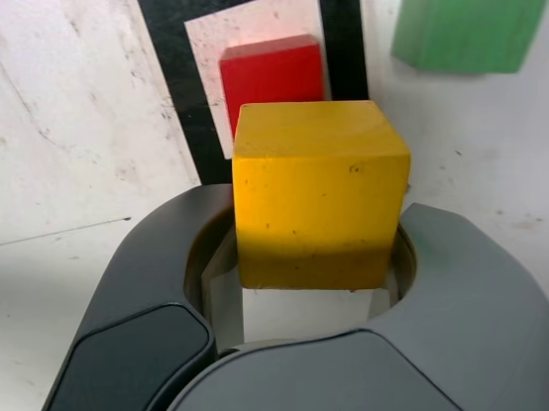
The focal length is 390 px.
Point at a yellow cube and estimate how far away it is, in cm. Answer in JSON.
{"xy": [320, 193], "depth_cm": 8.7}
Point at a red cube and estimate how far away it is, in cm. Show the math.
Position in the image: (272, 72)
Edge pixels: (224, 94), (322, 75)
Apparent size = sqrt((322 - 224)**2 + (94 - 75)**2) = 100 px
Physical size ~ 4.0 cm
Depth = focal length * physical size / apparent size = 390 * 4.0 / 100 = 15.6 cm
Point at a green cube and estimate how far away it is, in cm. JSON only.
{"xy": [465, 34], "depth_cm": 14.3}
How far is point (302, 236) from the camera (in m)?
0.094
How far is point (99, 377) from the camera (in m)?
0.066
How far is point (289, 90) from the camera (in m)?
0.158
